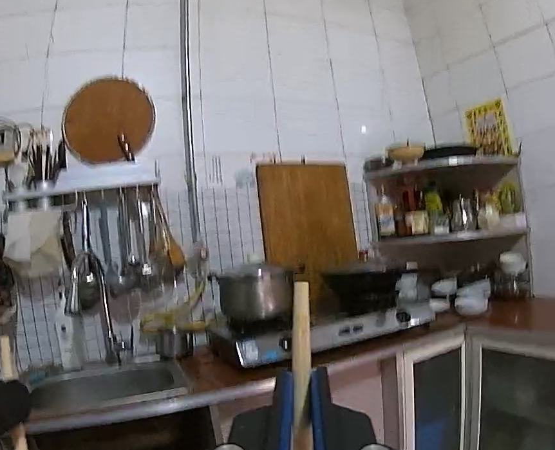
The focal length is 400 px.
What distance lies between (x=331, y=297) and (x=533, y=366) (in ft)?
2.744

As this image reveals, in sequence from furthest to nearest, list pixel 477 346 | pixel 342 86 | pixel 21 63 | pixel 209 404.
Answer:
1. pixel 342 86
2. pixel 21 63
3. pixel 477 346
4. pixel 209 404

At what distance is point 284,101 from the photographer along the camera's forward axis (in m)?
1.747

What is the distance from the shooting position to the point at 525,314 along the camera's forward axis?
4.051ft

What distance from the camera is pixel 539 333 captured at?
38.49 inches

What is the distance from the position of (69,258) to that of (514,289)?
180.8 centimetres

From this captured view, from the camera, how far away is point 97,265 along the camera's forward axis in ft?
3.969

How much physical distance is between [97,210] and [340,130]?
1.145 metres

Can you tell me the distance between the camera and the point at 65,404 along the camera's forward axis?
84.4 centimetres

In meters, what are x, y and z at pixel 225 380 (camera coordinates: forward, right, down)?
(0.975, -0.139, 0.404)

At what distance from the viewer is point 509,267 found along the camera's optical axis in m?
1.538

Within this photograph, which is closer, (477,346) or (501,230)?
(477,346)

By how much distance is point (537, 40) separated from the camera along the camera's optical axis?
54.99 inches

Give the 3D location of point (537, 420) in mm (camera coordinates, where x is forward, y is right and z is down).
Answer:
(976, 856, 617)

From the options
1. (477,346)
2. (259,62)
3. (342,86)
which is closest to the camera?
(477,346)

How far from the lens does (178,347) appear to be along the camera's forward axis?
1297 millimetres

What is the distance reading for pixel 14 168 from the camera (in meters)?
1.223

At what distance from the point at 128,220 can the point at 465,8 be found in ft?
6.470

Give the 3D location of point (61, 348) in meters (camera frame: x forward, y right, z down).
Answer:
(1.212, -0.776, 0.412)

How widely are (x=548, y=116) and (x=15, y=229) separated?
2133 millimetres

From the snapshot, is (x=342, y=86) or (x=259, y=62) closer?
(x=259, y=62)

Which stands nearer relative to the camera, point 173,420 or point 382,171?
point 173,420

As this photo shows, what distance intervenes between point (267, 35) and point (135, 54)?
2.066ft
